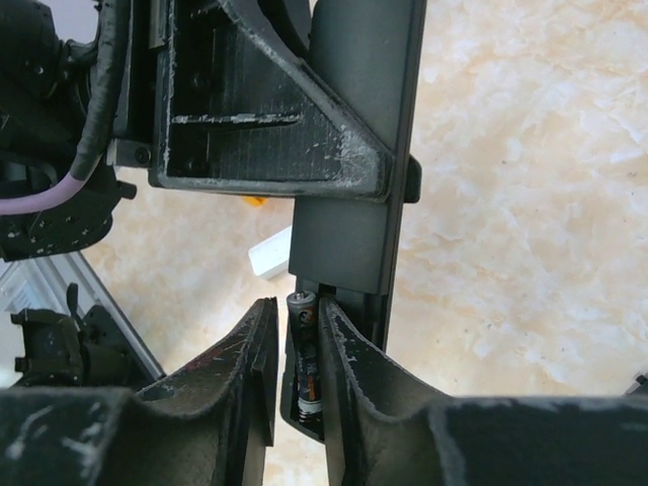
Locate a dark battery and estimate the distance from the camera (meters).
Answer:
[304,349], 0.144 meters

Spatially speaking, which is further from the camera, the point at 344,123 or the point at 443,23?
the point at 443,23

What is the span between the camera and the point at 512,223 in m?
0.398

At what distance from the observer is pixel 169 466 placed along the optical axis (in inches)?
1.55

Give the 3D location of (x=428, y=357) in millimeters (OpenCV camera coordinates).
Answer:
(92, 101, 389)

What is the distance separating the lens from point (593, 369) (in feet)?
1.114

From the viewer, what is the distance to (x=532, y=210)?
15.55 inches

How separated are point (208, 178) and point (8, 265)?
693 millimetres

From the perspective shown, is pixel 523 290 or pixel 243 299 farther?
pixel 243 299

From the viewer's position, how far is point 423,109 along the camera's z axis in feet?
1.546

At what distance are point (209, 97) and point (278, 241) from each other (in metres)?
0.310

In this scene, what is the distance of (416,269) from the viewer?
1.375 feet

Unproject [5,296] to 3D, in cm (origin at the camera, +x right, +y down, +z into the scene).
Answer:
(-49.4, 8.2, 65.4)

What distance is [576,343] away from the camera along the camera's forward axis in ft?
1.147

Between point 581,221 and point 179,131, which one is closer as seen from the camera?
point 179,131

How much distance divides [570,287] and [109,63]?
1.195 ft

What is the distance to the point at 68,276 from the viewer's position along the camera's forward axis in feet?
1.996

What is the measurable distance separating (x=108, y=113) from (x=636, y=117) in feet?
1.387
